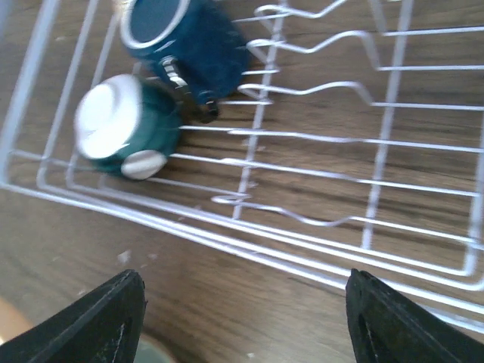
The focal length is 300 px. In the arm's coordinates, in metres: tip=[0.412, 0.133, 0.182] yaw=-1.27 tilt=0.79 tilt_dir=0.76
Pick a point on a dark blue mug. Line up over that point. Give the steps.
Dark blue mug: pixel (185, 39)
Going straight down, the gripper lands at: (325, 269)
Offset right in the image ~ -0.083 m
Offset up in the image ~ 0.175 m
Image right, in the arm's axes = (cos(yaw), sin(yaw)) = (cos(-1.27), sin(-1.27)) = (0.296, -0.955)
Image up, in the arm's axes = (-sin(yaw), cos(yaw)) = (0.955, 0.296)
Move = offset right * image right + offset up * image up = -0.083 * (0.296, -0.955) + 0.175 * (0.955, 0.296) = (0.143, 0.131) m
Target = tip + move = (0.412, 0.133) + (0.143, 0.131) = (0.555, 0.264) m
Length of the move = sqrt(0.143**2 + 0.131**2) = 0.194 m
Already lined up (within 0.02 m)? 0.194 >= 0.02, so no
